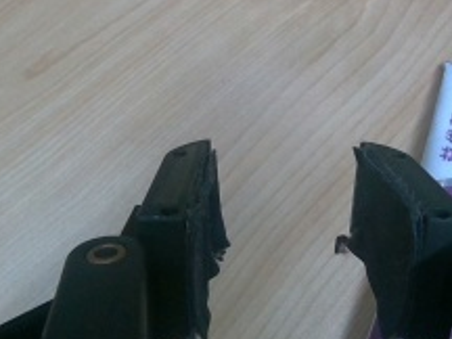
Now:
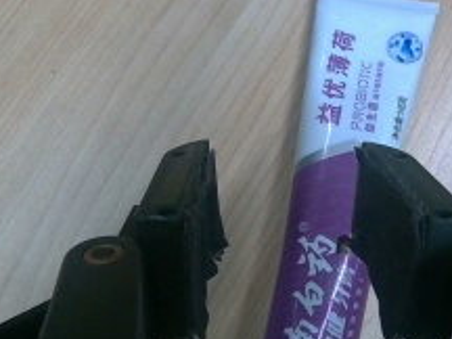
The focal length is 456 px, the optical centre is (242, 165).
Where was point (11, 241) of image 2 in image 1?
hidden
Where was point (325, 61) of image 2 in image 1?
[449, 116]
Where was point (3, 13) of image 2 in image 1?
[192, 30]
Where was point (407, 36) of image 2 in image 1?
out of view
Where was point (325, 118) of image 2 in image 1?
[447, 157]
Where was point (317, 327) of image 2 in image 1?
hidden
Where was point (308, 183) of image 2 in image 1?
hidden
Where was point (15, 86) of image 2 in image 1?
[191, 86]
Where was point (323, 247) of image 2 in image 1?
hidden
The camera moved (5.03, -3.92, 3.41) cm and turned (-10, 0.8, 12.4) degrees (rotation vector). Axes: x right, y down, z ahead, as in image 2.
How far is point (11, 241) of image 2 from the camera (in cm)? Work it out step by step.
Same point in image 1: hidden, so can't triangulate
Estimated depth: about 17.2 cm
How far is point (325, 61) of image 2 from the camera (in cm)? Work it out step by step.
Same point in image 1: (449, 116)
Lens distortion: small
With the camera's turn undone = (449, 116) rotated by (10, -0.8, -12.4) degrees = (426, -11)
Shift in x = 426 - 325 = 101 px
Pixels from centre = 426 - 242 = 184 px
Depth = (focal length * move right - pixels from centre * move ahead) / shift = (456 * 5.03 - 184 * 3.41) / 101 = (2293.68 - 627.44) / 101 = 1666.24 / 101 = 16.5 cm
